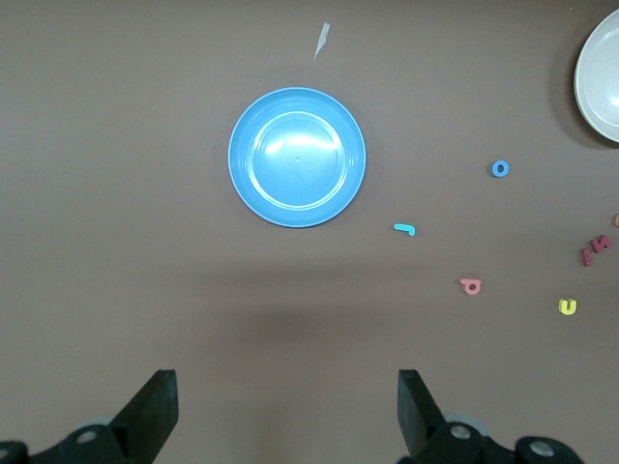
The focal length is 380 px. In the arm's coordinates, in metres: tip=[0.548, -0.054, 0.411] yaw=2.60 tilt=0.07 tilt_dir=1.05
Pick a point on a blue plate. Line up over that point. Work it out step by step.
Blue plate: pixel (297, 147)
Going straight down, the gripper lands at: (305, 233)
Gap right in the image ≈ -0.007 m
Gap up in the image ≈ 0.129 m
Image right, in the arm's axes = (cos(yaw), sin(yaw)) = (cos(2.60), sin(2.60)) = (-0.857, 0.516)
Image up, in the arm's axes = (-sin(yaw), cos(yaw)) = (-0.516, -0.857)
Move = gap right · image right + gap up · image up = -0.007 · (-0.857, 0.516) + 0.129 · (-0.516, -0.857) = (-0.061, -0.114) m
New position = tip + move = (0.548, -0.054) + (-0.061, -0.114) = (0.487, -0.168) m
Distance to move = √((-0.061)² + (-0.114)²) = 0.129 m
Lined up to begin with (within 0.02 m)? 0.129 ≥ 0.02, so no
